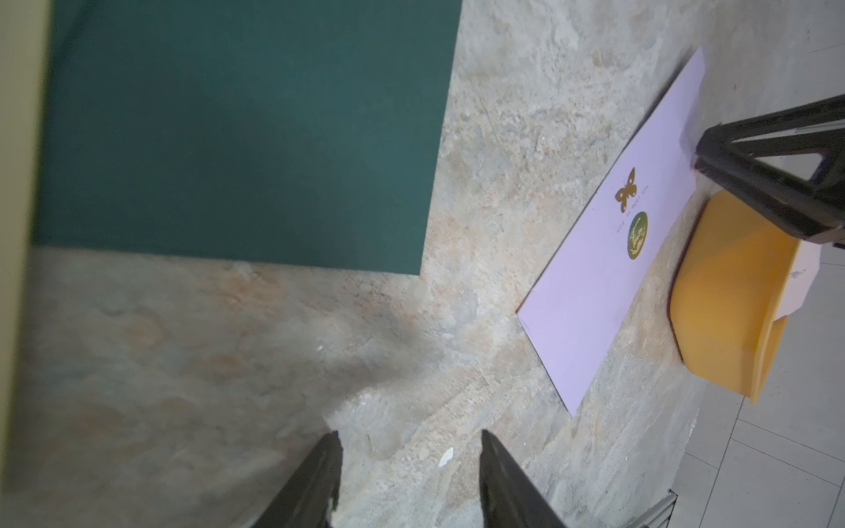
Suppose the fingertips of the gripper sit at the origin. Along the camera axes, x right, y up, z backward, where is the lilac envelope, in metres?

0.096, 0.033, -0.078

